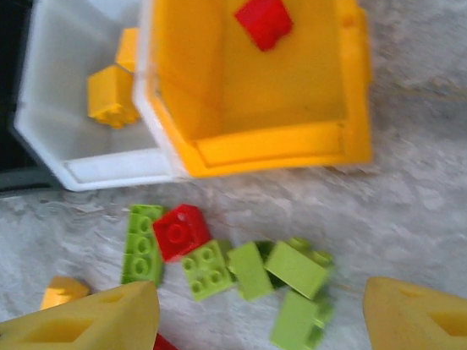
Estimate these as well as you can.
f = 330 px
<question>how much further forward from the jaw tips to the green brick at (208,275)</question>
<answer>Approximately 0.101 m</answer>
<question>What is the two-direction offset between the gripper axis and the red lego at (265,18)?</question>
<answer>Right 0.005 m, up 0.070 m</answer>
<question>Distance from the jaw tips to the red lego at (265,18) along the approach axis?</question>
<answer>Approximately 0.186 m</answer>
<question>How far is the green brick at (208,275) laterally from where the fingertips are?</question>
<answer>Left 0.033 m</answer>
<question>From the tips of the fingers, how far forward along the approach axis is the light green lego at (305,269)?</question>
<answer>Approximately 0.074 m</answer>
<question>Which side of the fingers is the light green lego at (305,269) on, and how far over?</question>
<answer>Right 0.026 m</answer>
